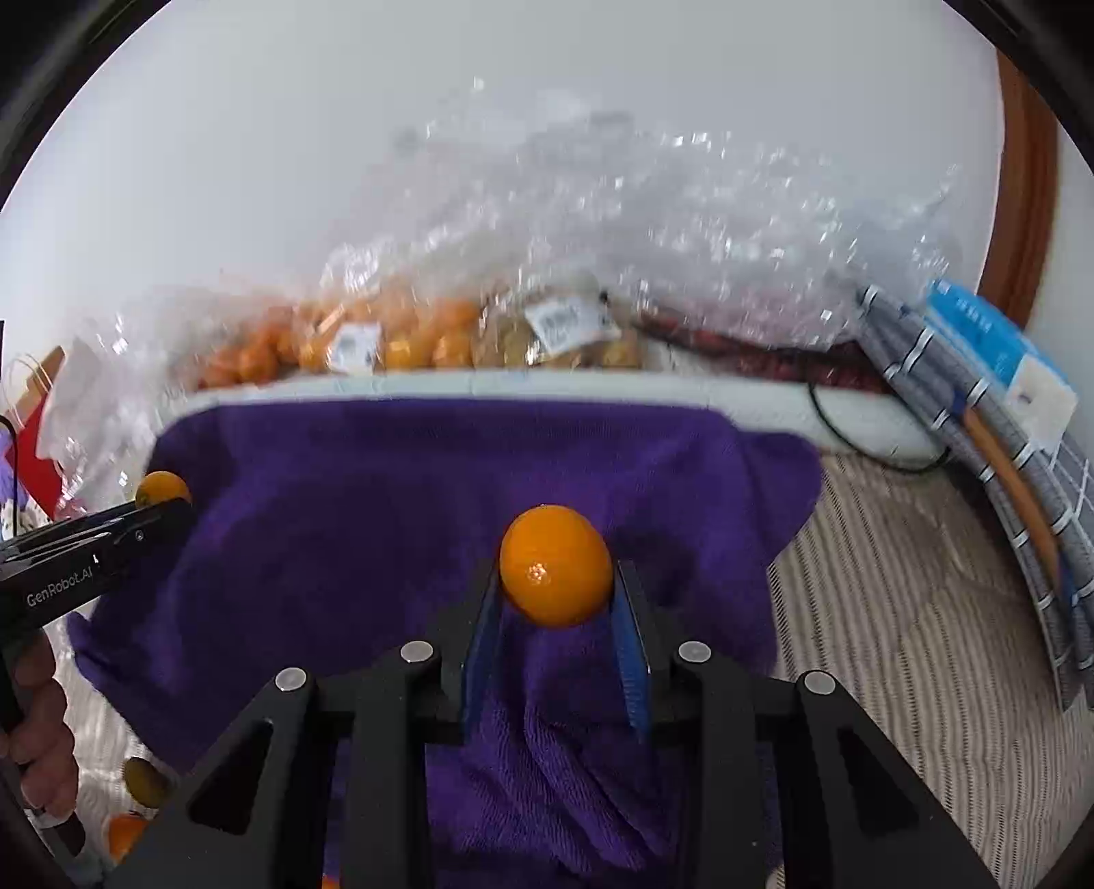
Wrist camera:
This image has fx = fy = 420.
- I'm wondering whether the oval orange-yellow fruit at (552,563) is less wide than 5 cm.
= yes
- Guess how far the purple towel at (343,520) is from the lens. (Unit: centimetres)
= 19.6
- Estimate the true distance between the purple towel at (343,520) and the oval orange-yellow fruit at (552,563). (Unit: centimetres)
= 14.0
